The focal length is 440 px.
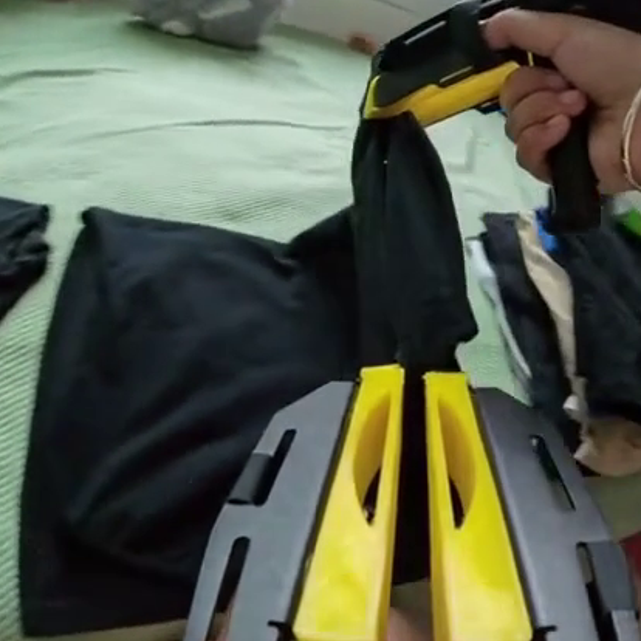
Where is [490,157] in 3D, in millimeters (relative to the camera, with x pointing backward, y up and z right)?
(-1029, 434, 414)

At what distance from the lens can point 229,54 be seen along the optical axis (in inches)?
40.56

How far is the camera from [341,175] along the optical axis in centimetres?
69.3

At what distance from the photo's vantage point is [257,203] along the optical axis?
1.901 feet

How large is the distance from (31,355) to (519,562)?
41.7 centimetres

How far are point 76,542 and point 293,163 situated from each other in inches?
23.33

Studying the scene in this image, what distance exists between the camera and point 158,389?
1.186ft

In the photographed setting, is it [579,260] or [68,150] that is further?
[68,150]

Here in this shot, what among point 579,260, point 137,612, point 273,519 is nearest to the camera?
point 273,519

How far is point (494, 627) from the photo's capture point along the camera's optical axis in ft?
0.174

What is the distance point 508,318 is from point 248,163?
43.7 cm

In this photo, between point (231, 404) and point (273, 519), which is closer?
point (273, 519)

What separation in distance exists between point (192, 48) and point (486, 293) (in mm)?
959

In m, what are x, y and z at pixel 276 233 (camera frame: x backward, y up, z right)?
(-0.554, 0.111, -0.057)

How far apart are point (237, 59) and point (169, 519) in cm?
108.3

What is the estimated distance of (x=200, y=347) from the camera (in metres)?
0.396

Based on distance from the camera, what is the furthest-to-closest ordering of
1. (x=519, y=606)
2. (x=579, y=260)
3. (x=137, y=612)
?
(x=579, y=260), (x=137, y=612), (x=519, y=606)

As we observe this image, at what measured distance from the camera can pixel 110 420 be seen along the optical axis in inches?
13.05

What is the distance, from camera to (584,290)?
0.410 metres

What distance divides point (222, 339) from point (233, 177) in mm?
296

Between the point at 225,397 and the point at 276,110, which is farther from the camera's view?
the point at 276,110

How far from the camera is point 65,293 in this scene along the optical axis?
1.280ft

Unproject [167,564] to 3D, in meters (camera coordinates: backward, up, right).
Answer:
(-0.277, -0.169, -0.119)
